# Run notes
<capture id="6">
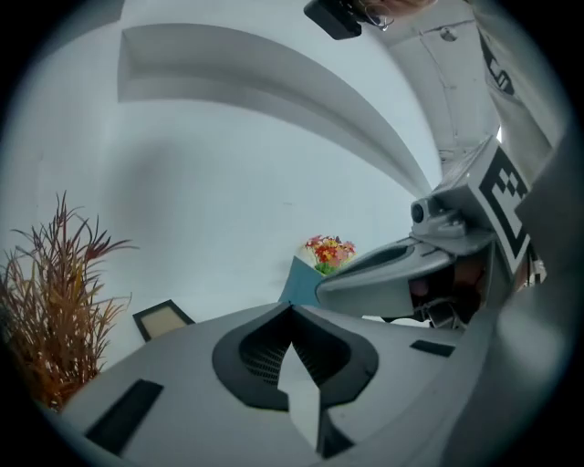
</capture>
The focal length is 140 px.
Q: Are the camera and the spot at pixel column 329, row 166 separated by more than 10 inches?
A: Yep.
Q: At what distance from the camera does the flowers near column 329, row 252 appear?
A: 13.8 inches.
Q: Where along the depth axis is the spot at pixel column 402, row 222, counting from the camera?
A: 39.7 inches.
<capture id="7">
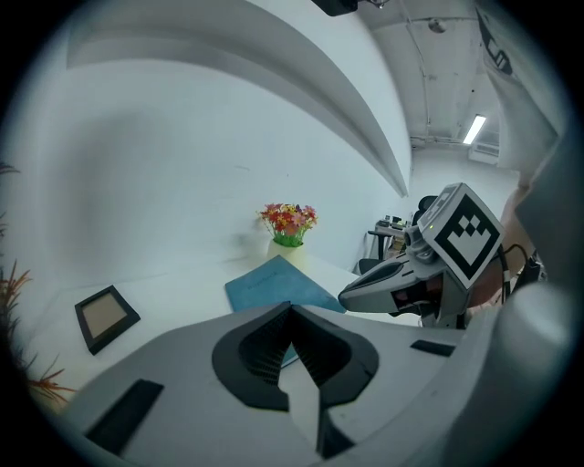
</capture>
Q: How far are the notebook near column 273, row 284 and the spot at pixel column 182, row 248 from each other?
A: 9.8 inches.
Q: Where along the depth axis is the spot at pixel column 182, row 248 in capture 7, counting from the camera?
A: 11.5 inches.
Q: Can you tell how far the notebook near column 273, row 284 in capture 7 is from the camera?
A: 10.2 inches.
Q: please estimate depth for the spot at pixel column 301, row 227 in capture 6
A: 18.6 inches.
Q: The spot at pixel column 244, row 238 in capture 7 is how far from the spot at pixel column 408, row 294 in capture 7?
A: 15.9 inches.
